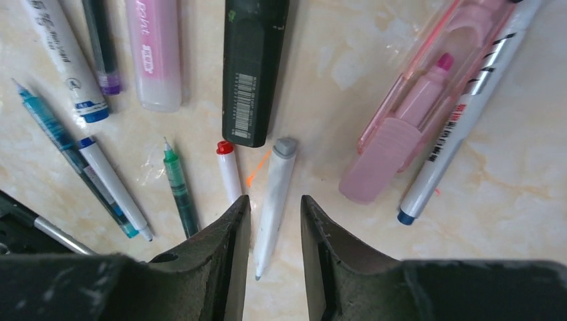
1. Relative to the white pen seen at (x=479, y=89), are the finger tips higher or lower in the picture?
lower
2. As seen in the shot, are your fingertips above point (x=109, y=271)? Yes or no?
yes
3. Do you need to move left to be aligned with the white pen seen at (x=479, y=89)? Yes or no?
no
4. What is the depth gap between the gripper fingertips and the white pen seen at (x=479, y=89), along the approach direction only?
19 mm
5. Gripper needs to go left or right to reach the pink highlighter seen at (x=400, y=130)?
right
